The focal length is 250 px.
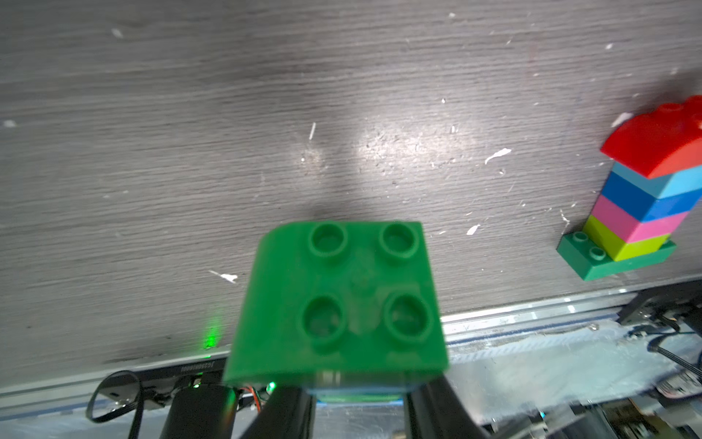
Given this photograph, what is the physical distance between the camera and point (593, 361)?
42.4 cm

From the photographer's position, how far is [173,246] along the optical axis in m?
0.160

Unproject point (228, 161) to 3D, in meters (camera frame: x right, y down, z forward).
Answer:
(-0.069, -0.025, 0.131)

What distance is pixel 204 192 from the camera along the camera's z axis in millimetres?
140

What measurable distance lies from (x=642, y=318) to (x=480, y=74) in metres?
0.410

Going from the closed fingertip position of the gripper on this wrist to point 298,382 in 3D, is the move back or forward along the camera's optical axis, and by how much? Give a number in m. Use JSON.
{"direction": "back", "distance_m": 0.043}

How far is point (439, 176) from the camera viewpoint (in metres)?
0.155

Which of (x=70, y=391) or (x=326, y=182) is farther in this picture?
(x=70, y=391)

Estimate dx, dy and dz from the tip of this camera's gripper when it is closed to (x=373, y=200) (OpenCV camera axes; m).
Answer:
(0.011, -0.057, 0.064)

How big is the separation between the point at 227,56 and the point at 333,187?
0.255ft

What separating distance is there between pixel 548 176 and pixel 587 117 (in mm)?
37

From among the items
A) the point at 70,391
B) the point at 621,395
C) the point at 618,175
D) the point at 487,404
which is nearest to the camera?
the point at 618,175

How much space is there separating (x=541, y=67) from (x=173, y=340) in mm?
332

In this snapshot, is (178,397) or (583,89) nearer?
(583,89)

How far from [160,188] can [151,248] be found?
0.049 metres

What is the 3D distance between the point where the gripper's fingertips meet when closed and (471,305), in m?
0.210

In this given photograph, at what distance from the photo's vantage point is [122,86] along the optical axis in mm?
105

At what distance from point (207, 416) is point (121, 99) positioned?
0.929 ft

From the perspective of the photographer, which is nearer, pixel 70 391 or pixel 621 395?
pixel 70 391

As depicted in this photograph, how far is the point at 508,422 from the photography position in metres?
0.600

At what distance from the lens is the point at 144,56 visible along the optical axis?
100 mm

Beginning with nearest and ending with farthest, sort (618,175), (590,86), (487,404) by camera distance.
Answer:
(590,86) → (618,175) → (487,404)

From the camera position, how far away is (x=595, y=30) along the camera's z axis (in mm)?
117

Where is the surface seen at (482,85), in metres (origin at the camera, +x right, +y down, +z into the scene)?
(0.063, -0.060, 0.125)

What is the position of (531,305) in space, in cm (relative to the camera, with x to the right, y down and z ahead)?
(19.6, 10.0, 27.7)

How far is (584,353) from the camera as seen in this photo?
0.394 metres

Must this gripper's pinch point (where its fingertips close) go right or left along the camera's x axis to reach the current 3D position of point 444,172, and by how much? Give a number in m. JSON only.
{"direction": "right", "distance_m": 0.055}
